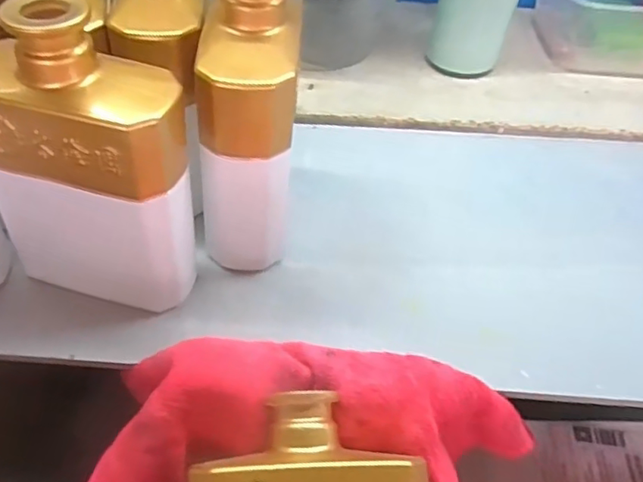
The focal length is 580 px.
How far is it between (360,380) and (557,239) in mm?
246

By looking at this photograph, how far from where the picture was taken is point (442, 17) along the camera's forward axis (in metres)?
0.540

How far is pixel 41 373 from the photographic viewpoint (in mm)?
437

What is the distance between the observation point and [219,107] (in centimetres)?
29.6

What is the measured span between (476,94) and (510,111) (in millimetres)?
36

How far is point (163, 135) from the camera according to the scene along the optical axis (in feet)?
0.897

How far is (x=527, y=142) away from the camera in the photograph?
501 mm

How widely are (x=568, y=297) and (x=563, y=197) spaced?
82 millimetres

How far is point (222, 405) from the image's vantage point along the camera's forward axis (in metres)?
0.283

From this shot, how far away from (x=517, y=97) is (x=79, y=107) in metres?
0.402

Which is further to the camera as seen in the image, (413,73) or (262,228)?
(413,73)

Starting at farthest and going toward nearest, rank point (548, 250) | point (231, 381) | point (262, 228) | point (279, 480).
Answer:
point (548, 250) > point (262, 228) > point (231, 381) > point (279, 480)

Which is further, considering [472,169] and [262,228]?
[472,169]

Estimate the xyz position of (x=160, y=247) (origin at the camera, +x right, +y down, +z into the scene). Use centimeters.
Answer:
(-8.8, 0.4, 30.9)

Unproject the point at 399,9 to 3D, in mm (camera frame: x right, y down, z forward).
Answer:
(68, -207, 559)

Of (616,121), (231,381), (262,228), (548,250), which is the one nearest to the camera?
(231,381)

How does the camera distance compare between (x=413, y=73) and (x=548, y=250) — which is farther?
(x=413, y=73)

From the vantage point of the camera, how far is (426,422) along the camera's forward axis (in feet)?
0.978

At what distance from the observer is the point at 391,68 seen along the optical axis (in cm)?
55.3

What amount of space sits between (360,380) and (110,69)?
0.637 feet

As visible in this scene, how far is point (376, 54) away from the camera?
567 millimetres

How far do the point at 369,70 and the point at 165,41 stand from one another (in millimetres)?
262

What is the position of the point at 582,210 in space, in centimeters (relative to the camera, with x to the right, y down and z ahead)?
(20.1, -2.1, 48.3)
